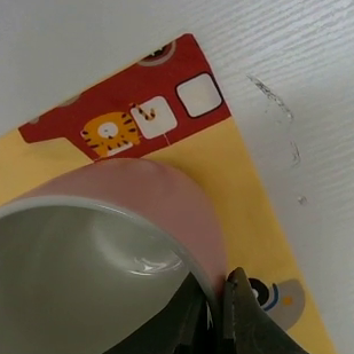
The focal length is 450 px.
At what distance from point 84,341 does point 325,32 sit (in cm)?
16.4

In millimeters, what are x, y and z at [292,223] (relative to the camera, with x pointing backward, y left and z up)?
(-216, -57, -23)

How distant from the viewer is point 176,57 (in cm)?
21.5

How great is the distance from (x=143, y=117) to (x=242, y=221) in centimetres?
6.9

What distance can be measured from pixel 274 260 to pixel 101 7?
0.474ft

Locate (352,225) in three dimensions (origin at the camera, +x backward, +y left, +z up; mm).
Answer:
(-210, -85, -23)

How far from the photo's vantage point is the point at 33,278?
17.5 centimetres

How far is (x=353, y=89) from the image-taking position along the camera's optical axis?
20.0 cm

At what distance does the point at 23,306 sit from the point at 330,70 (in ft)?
0.524

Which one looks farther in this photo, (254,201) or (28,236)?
(254,201)

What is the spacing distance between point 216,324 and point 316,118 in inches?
5.46

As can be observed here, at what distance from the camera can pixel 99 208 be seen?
0.410ft

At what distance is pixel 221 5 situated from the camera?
0.679 ft

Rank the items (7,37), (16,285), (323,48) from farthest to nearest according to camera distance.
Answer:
1. (7,37)
2. (323,48)
3. (16,285)

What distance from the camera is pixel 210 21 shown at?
0.209 meters

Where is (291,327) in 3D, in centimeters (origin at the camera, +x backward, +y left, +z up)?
(-22.6, -6.0, -7.8)

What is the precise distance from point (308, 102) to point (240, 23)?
4.6 cm

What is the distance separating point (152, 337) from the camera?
0.087m

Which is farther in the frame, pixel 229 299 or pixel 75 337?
pixel 75 337

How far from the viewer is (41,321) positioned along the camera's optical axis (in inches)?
6.72

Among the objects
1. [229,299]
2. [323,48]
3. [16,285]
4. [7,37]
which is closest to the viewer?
[229,299]

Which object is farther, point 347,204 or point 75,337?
point 347,204

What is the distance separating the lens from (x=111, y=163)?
0.689 ft
